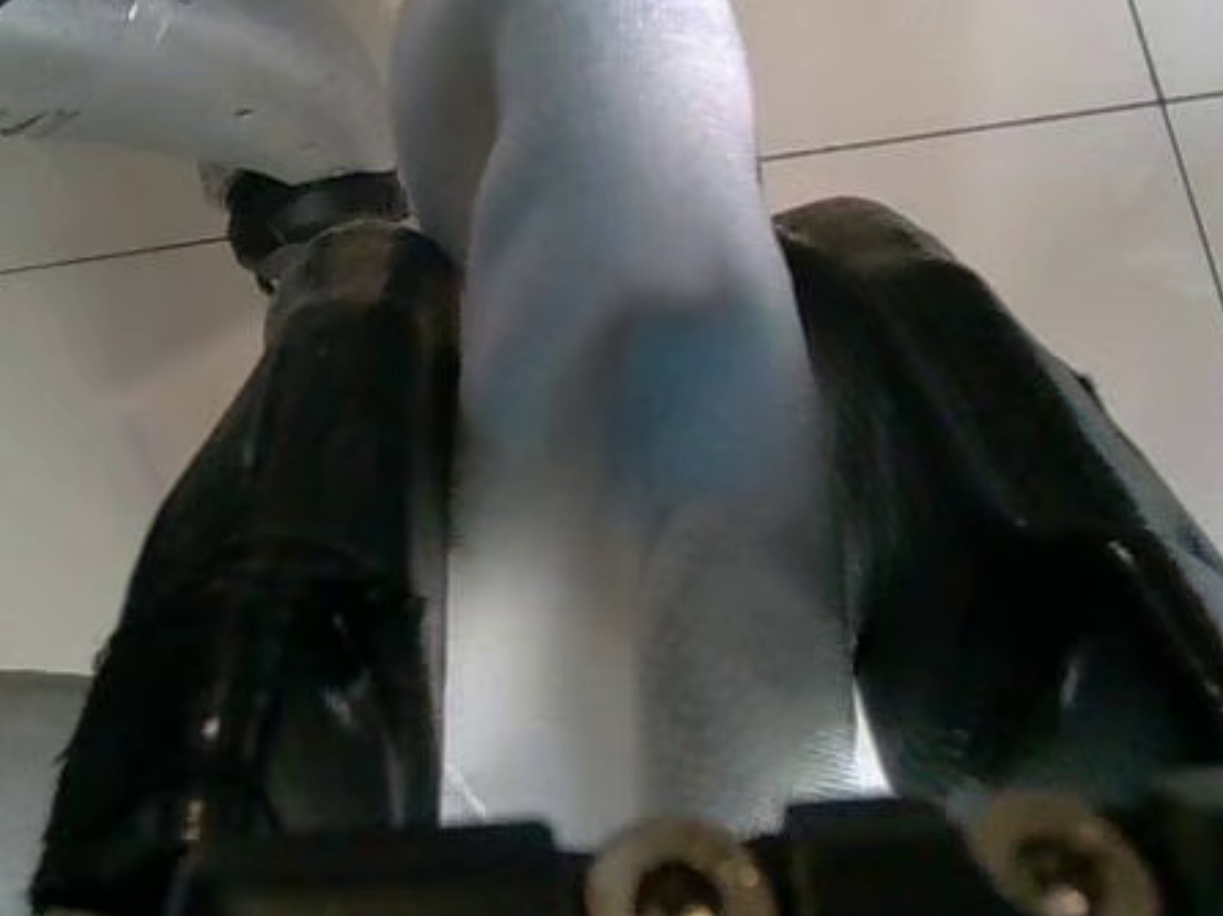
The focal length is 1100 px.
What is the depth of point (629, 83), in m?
0.074
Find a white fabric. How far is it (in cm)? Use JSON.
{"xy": [645, 651], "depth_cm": 6.9}
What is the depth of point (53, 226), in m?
0.869
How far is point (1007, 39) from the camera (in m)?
0.899
